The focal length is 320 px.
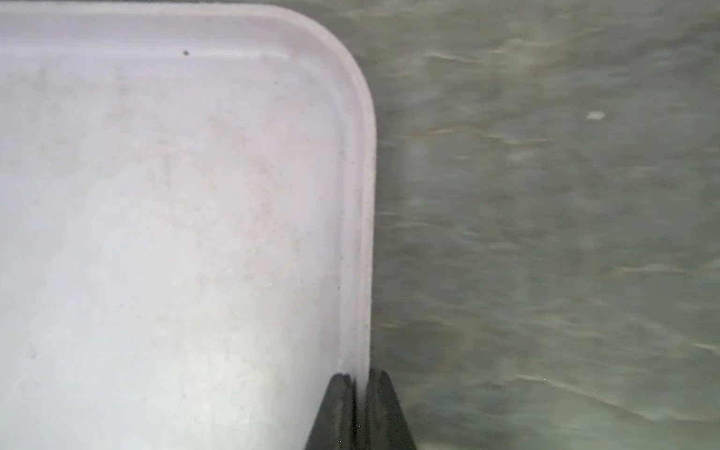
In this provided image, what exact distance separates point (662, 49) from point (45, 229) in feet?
0.655

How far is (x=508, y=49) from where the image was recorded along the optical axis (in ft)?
0.317

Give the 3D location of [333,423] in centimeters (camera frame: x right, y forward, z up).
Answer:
(-0.6, 7.3, -4.2)

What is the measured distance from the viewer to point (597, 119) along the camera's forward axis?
97 millimetres

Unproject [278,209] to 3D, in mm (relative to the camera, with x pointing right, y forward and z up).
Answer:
(-26, 100, 5)

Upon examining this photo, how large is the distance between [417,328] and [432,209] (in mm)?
35

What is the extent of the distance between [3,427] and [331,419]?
4.36 inches

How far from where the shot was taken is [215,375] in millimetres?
102

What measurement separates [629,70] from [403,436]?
4.63 inches

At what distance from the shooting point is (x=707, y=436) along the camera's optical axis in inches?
3.98

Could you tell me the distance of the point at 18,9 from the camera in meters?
0.096

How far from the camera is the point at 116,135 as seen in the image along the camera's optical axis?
0.097 m

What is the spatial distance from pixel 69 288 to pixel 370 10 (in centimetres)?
12.5

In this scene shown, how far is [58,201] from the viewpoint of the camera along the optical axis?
98mm

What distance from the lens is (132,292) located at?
100mm

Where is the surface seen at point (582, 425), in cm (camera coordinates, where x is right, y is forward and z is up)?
(6.9, 10.2, -5.8)

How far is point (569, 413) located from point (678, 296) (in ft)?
0.156

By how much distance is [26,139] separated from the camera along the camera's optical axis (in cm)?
9.8
